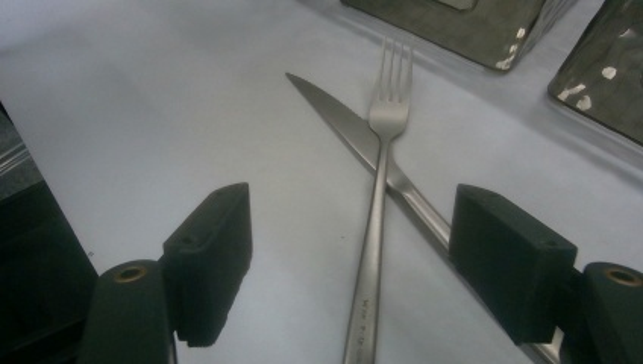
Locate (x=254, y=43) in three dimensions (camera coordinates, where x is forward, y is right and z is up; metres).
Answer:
(0.258, -0.053, 0.109)

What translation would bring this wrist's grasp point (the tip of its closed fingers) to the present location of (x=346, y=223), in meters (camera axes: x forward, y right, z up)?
(0.062, 0.005, -0.015)

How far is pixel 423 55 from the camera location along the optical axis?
0.233 metres

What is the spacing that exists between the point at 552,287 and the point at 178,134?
0.213 m

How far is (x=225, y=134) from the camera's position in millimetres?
213

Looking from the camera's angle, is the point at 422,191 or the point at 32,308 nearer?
the point at 422,191

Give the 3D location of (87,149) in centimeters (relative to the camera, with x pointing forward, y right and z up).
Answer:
(21.8, -15.5, 2.2)

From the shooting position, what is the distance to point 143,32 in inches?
10.98

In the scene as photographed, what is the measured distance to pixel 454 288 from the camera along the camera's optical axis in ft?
0.501

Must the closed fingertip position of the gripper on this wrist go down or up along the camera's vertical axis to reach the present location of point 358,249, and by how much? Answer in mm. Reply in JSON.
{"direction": "down", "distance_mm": 27}

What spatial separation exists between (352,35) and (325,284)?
0.188 meters

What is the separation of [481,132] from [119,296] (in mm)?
196

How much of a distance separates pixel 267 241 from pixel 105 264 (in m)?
0.088

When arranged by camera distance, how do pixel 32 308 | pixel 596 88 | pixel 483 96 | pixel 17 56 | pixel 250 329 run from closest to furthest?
pixel 250 329 → pixel 596 88 → pixel 483 96 → pixel 32 308 → pixel 17 56

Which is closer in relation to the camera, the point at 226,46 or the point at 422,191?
the point at 422,191

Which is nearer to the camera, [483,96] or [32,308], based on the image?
[483,96]

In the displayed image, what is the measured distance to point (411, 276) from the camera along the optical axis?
157mm

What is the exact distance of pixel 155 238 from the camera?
18.0 cm

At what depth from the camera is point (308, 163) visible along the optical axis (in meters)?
0.196

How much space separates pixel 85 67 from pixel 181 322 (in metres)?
0.279

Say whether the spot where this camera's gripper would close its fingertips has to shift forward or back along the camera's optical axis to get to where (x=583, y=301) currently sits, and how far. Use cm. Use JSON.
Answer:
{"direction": "back", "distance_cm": 5.2}

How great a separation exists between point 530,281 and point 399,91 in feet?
0.559

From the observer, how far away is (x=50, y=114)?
238 mm

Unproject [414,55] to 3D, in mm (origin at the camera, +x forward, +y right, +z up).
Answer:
(234, 67, 90)

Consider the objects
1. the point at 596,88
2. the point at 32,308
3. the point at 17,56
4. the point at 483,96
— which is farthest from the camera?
the point at 17,56

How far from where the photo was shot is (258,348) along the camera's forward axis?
0.484 ft

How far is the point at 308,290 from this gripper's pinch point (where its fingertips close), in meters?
0.067
